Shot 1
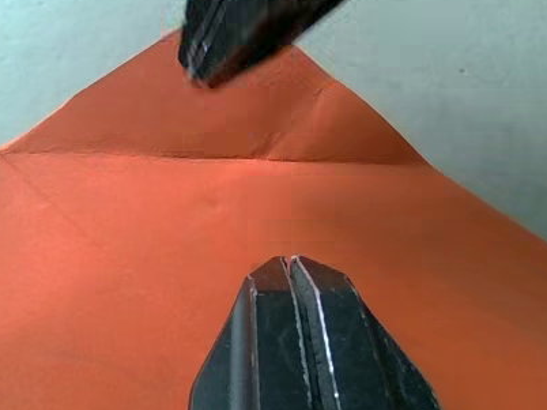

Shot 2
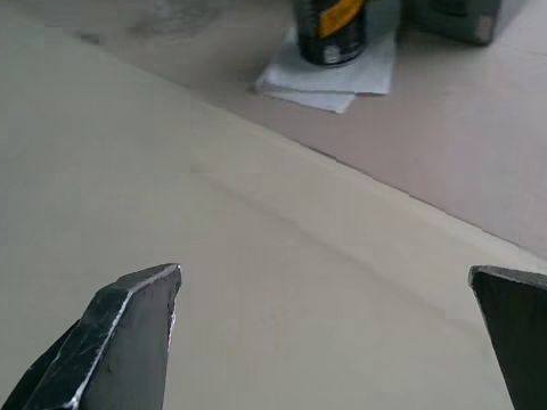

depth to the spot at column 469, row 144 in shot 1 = 5.7 inches
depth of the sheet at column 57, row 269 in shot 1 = 3.9 inches
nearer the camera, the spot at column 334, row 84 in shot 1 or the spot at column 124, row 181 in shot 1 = the spot at column 124, row 181 in shot 1
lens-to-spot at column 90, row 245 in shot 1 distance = 4.1 inches
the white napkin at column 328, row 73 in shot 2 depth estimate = 13.6 inches
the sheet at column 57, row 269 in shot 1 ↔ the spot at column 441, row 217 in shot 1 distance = 3.1 inches
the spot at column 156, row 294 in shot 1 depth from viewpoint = 3.9 inches
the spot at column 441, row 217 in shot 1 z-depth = 4.6 inches
